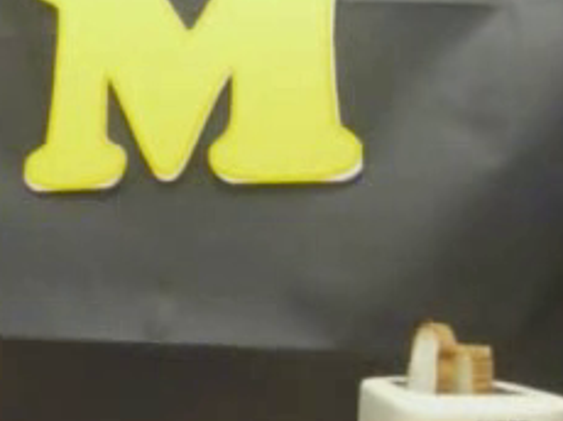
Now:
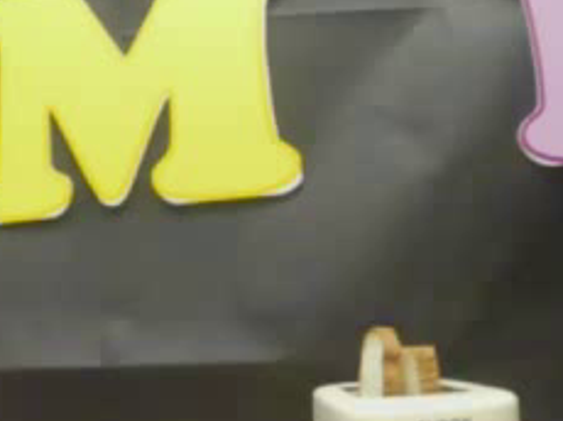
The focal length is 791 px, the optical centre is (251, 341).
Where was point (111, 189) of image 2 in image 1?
[166, 164]
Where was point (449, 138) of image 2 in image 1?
[513, 137]
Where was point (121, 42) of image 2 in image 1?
[185, 18]
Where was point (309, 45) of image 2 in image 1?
[377, 33]
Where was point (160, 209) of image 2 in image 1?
[215, 187]
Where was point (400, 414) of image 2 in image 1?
[457, 413]
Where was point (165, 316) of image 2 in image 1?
[213, 297]
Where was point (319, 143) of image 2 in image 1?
[381, 132]
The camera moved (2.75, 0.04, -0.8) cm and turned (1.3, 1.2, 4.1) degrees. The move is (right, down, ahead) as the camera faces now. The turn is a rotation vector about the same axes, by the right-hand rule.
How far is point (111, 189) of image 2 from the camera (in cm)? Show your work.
Same point in image 1: (166, 164)
Lens distortion: too large to triangulate
Estimated depth ≈ 77.3 cm
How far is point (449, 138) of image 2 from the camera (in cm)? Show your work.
Same point in image 1: (513, 137)
Lens distortion: too large to triangulate
Estimated depth ≈ 69.1 cm
